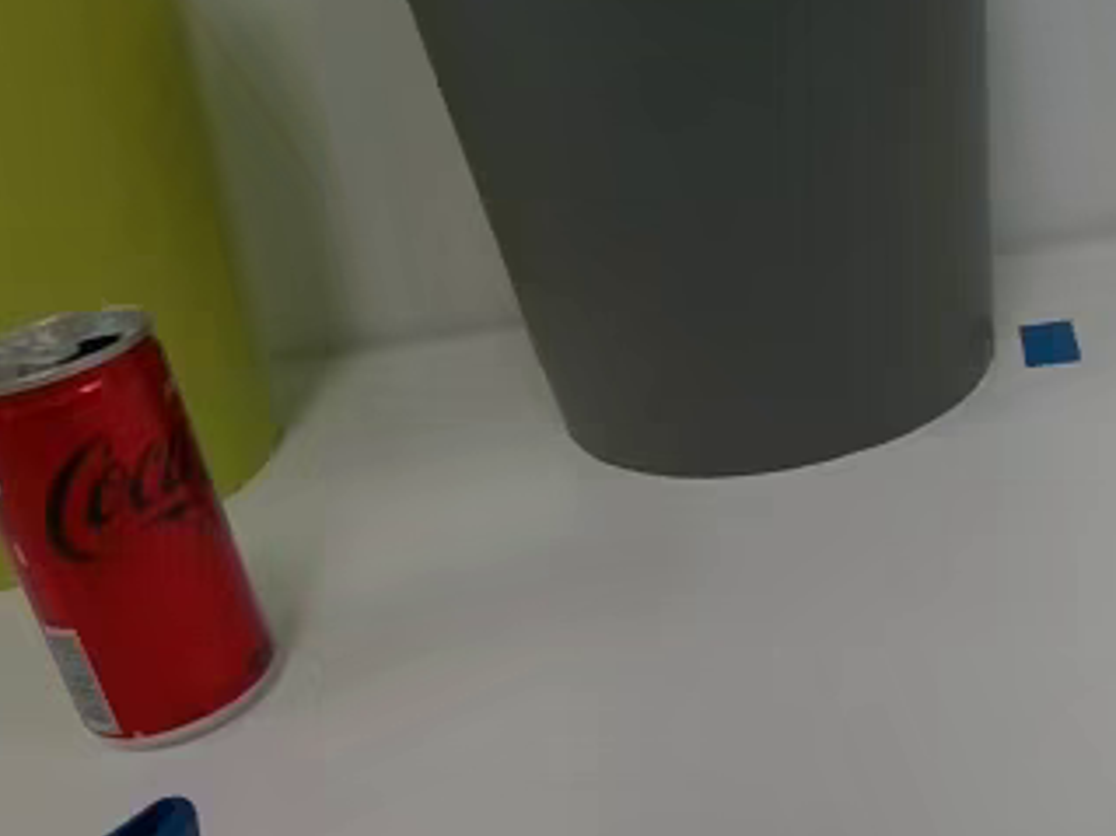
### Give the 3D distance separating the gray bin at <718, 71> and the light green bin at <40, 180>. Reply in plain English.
Just about 8.4 inches.

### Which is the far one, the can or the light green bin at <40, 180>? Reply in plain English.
I'd go with the light green bin.

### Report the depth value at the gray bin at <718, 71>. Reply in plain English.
Around 14.7 inches.

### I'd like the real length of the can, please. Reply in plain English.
close to 4.4 inches

